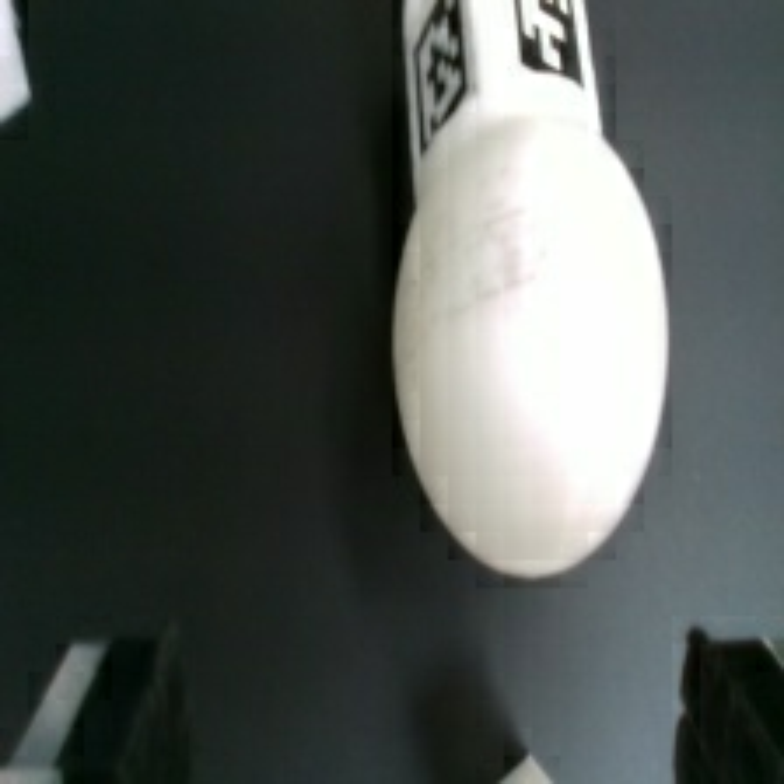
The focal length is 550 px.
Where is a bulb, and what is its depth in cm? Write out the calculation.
Pixel: (530, 348)
Edge pixels: (397, 325), (665, 352)
Size in the image = √((665 − 397)² + (352 − 325)²) = 269 px
Real size ≈ 5.4 cm
Distance from the camera = focal length × real size / size in the image = 550 × 5.4 / 269 = 11.0 cm
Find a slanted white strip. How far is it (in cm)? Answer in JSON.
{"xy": [54, 736], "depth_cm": 6.6}
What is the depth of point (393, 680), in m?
0.15
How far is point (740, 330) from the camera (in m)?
0.16
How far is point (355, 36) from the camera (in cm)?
17.2
